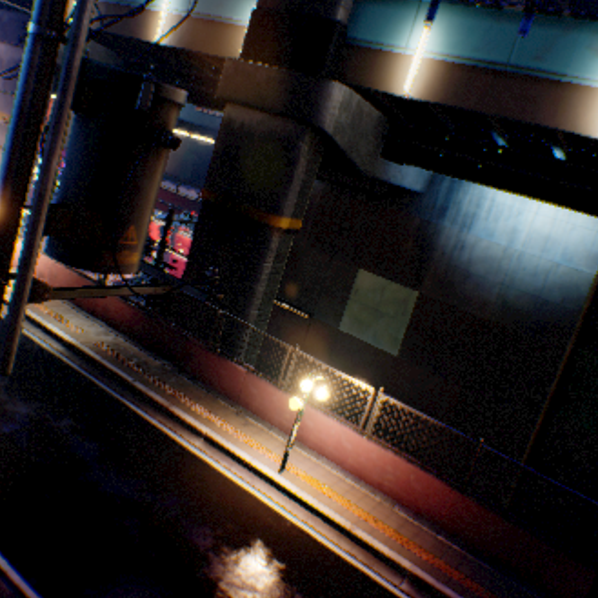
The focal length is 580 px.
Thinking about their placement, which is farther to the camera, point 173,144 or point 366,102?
point 366,102

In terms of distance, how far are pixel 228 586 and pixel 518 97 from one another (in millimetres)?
12550

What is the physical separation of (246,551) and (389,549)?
3038 millimetres

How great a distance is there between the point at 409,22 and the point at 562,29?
392 cm

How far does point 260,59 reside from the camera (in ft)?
56.4

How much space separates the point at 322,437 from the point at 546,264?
41.1 ft

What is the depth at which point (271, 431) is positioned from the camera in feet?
50.6

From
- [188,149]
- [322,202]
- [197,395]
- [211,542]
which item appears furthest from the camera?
[188,149]

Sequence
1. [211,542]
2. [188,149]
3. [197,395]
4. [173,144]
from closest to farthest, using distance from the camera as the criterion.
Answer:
[173,144]
[211,542]
[197,395]
[188,149]

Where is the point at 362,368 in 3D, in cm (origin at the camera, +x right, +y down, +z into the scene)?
(284, 308, 2659)

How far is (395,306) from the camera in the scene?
25615 mm

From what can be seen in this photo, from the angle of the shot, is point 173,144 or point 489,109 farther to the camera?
point 489,109

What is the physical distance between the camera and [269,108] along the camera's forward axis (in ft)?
55.8

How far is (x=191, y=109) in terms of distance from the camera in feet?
101

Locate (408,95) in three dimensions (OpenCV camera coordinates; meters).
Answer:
(2.96, -5.57, 15.63)

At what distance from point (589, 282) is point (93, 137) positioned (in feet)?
69.4

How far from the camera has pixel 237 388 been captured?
16.2 metres

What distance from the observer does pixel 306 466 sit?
14.3m

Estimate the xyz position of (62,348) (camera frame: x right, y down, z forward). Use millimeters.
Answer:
(-6836, 1397, 16737)

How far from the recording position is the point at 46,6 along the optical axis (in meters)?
3.77

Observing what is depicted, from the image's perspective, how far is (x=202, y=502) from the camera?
474 inches

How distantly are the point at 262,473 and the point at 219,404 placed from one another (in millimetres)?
3027

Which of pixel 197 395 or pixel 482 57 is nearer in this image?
pixel 482 57
